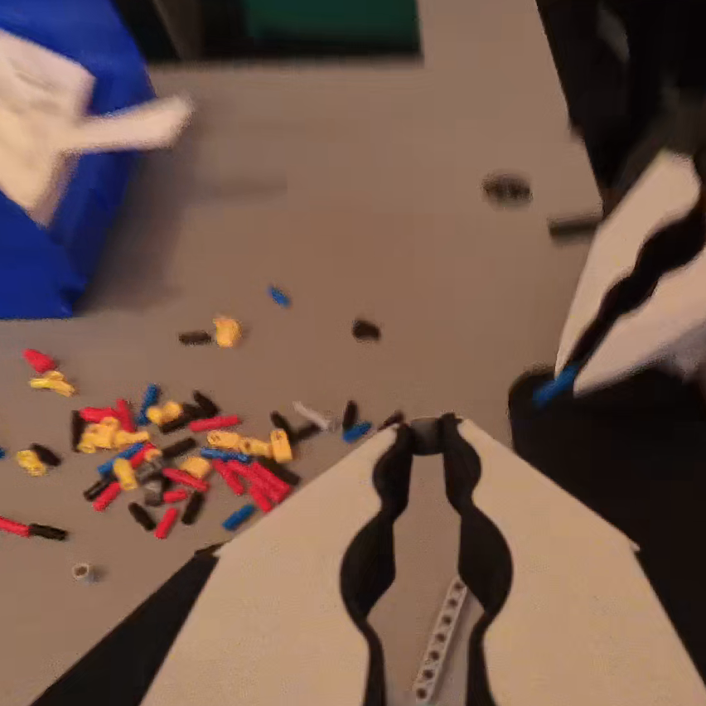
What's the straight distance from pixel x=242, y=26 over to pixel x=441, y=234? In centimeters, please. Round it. The distance is about 33 cm.
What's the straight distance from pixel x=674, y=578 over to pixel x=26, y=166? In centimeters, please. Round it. The distance is about 40 cm.
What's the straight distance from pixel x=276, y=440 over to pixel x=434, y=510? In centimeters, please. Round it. The distance is about 9 cm.
